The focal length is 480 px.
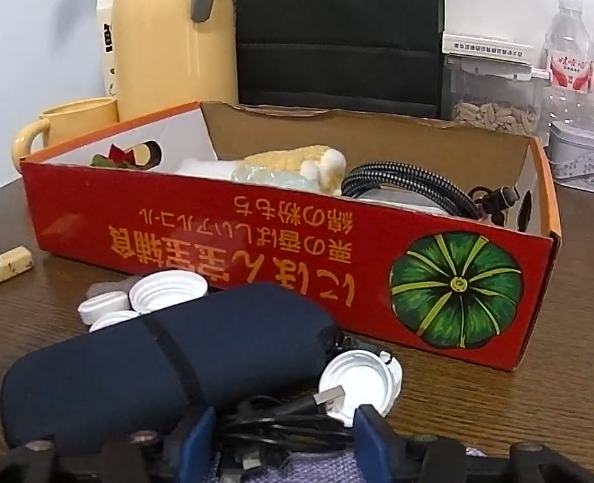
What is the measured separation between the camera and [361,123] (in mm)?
421

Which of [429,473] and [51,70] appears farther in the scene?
[51,70]

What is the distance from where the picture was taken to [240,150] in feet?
1.59

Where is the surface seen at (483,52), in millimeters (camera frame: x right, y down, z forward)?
(191, -199, 446)

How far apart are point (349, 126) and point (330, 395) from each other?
1.013ft

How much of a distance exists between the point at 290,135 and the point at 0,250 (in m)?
0.28

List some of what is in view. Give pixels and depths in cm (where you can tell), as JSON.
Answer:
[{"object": "yellow plush", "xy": [297, 165]}, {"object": "navy pouch", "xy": [154, 366], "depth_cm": 15.3}, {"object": "red box", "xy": [284, 249], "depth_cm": 23.0}, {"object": "braided black cable", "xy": [408, 191]}]

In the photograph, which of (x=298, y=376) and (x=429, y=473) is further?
(x=298, y=376)

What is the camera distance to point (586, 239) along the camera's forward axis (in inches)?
13.89

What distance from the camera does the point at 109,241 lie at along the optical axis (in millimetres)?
282

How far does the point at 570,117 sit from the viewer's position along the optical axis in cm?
52.5

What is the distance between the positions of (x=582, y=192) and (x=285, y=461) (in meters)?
0.48

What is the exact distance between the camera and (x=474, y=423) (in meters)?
0.18

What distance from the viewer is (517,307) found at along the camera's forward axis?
0.629ft

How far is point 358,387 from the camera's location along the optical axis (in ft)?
0.57

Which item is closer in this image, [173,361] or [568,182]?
[173,361]

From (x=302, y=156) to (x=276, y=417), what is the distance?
0.671ft

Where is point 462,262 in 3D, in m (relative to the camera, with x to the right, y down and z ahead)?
(0.069, 0.008, 0.195)
